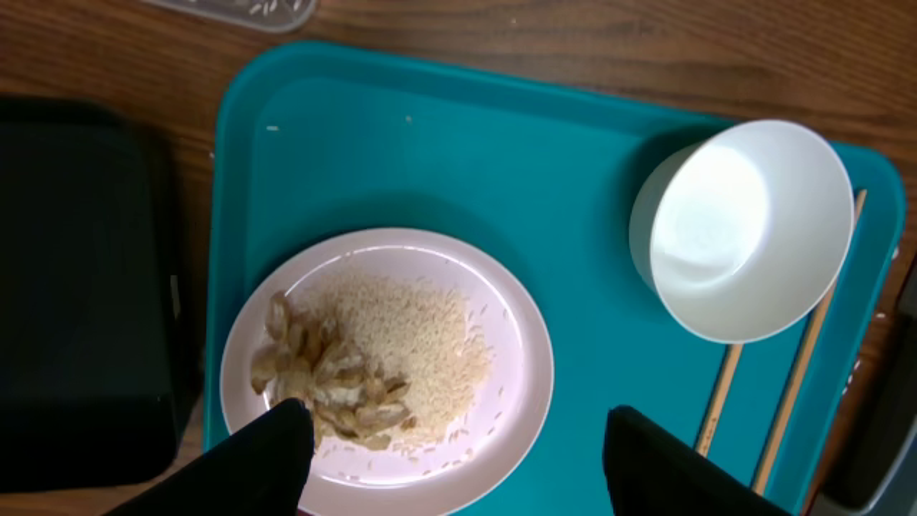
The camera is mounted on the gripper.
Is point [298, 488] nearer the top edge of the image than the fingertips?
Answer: No.
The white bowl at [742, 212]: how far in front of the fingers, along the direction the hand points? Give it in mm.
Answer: 198 mm.
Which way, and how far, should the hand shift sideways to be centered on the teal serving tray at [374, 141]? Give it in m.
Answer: Left by 0.045 m.
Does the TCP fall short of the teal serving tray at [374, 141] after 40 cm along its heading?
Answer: No.
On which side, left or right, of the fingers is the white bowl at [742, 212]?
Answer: Right.
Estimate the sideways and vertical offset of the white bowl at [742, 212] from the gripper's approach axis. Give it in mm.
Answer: Right by 175 mm, then down by 28 mm.
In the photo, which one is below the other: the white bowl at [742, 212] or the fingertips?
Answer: The fingertips.
